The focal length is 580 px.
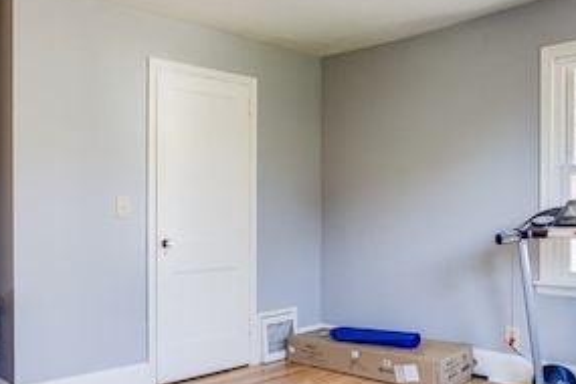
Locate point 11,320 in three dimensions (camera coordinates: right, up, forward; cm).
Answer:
(-148, -68, 293)

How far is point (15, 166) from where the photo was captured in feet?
9.73

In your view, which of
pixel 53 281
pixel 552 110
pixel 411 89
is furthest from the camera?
pixel 411 89

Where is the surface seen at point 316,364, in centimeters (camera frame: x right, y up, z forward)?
(19, -124, 412)

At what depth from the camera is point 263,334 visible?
167 inches

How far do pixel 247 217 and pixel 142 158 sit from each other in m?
0.96

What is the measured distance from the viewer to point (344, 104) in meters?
4.71

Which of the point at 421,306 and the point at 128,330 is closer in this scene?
the point at 128,330

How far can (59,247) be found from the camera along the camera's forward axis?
10.3ft

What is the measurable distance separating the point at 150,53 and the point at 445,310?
258 centimetres

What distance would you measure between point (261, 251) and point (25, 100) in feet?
6.54

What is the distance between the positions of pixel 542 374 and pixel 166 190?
2.47 meters

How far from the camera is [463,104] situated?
13.2 feet

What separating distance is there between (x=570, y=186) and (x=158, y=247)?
2494mm

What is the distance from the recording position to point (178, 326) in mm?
3713

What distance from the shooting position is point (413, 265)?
4.21 m

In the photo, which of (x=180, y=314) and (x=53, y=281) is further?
(x=180, y=314)

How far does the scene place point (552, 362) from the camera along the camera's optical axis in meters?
3.60

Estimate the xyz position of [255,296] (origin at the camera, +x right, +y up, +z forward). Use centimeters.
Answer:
(-25, -77, 422)

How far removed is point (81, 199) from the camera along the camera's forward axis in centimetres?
324

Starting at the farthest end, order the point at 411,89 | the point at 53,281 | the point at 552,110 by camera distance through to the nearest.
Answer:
the point at 411,89 → the point at 552,110 → the point at 53,281

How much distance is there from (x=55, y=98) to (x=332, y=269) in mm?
2520
